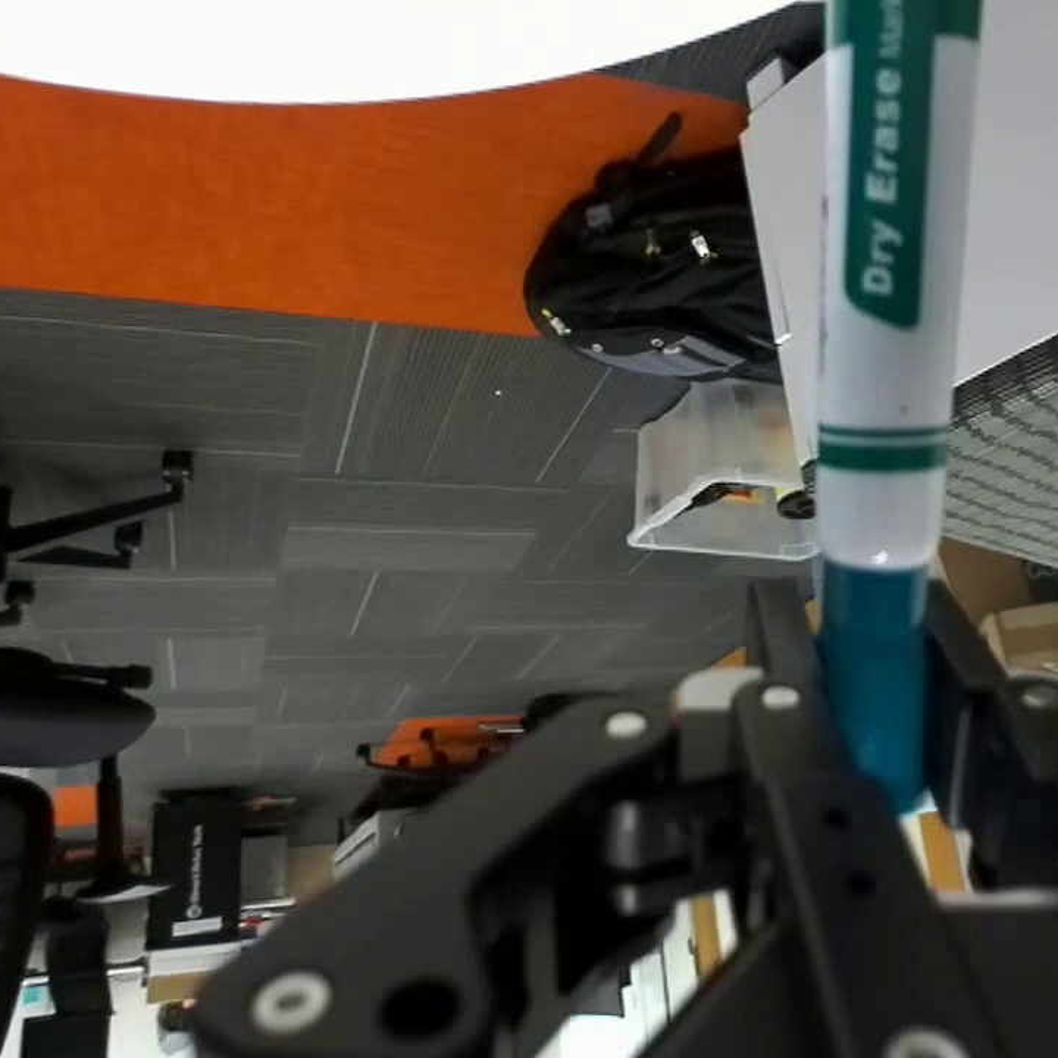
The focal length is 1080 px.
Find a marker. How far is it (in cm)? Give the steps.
Pixel: (895, 354)
Opposite edges: (819, 403), (951, 407)
Size in pixels = sqrt((951 - 819)^2 + (407 - 403)^2) = 132 px
Real size: about 1.6 cm
Depth = focal length * real size / size in pixels = 1080 * 1.6 / 132 = 13.1 cm
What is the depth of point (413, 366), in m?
1.981
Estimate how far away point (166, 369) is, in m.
1.890
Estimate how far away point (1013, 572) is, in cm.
212.9
